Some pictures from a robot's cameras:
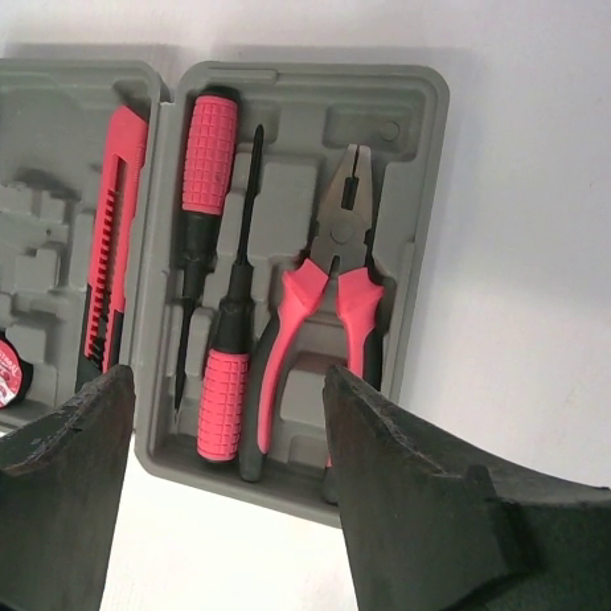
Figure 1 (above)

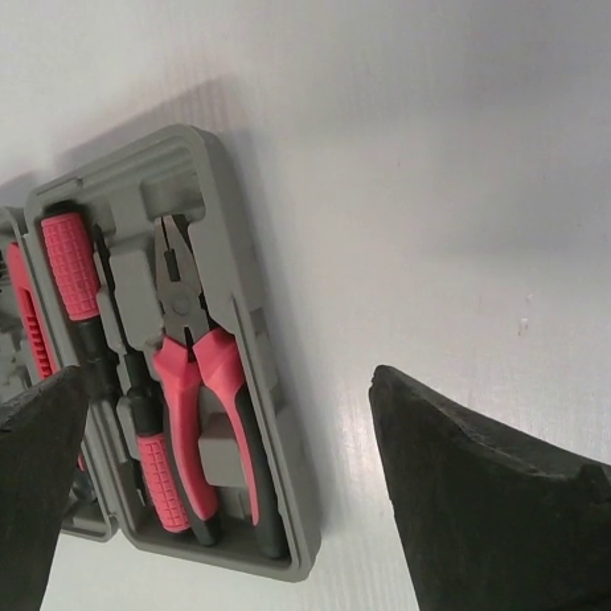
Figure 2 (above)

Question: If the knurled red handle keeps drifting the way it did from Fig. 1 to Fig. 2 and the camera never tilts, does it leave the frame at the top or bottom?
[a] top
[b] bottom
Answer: a

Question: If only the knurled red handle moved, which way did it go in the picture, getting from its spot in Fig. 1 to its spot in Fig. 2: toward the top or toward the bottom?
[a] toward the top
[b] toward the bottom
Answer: a

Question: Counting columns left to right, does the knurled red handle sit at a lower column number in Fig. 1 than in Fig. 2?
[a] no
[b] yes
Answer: a

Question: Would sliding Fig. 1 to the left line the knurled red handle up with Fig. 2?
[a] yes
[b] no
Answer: a

